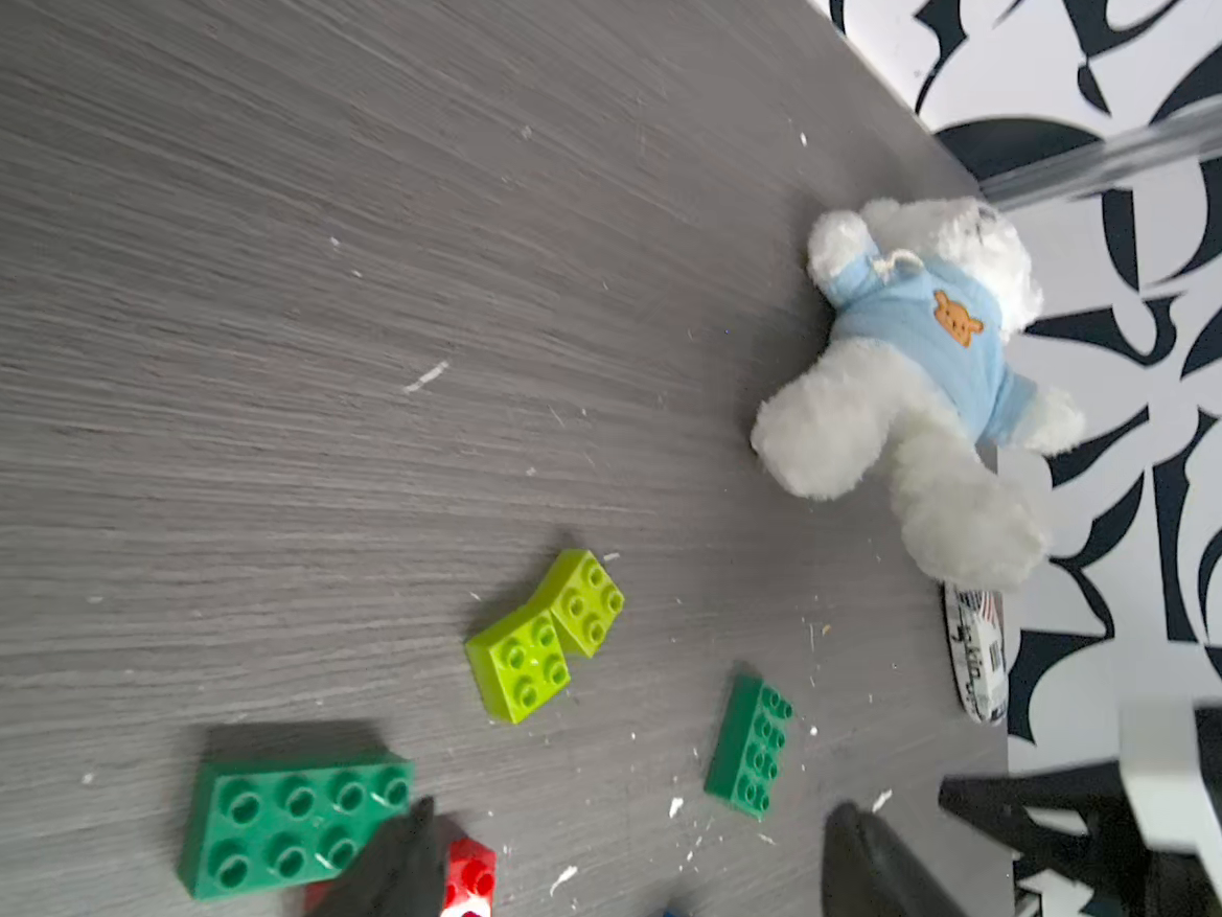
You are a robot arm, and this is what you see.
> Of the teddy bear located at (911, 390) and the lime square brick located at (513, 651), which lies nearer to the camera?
lime square brick
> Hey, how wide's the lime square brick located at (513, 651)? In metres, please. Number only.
0.036
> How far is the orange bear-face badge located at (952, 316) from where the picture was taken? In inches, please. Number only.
18.2
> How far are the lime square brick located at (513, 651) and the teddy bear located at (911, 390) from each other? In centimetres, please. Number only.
30.5
